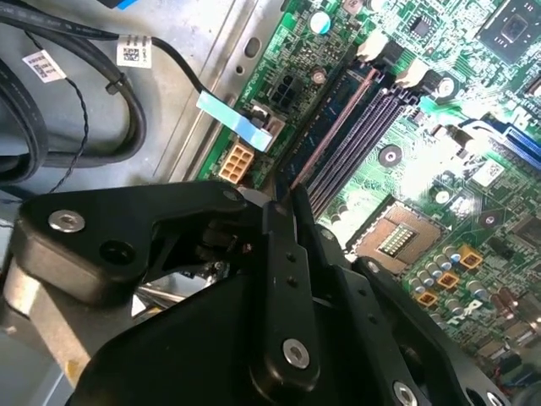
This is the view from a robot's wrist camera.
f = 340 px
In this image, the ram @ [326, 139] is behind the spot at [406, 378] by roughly 73 mm.
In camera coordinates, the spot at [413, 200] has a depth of 183 mm.
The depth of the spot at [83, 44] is 141 mm.
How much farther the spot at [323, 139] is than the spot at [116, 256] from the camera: 73 mm.
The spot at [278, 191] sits 141 mm from the camera.
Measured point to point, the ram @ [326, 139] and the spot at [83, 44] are 112 mm apart.
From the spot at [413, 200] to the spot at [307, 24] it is 106 mm.
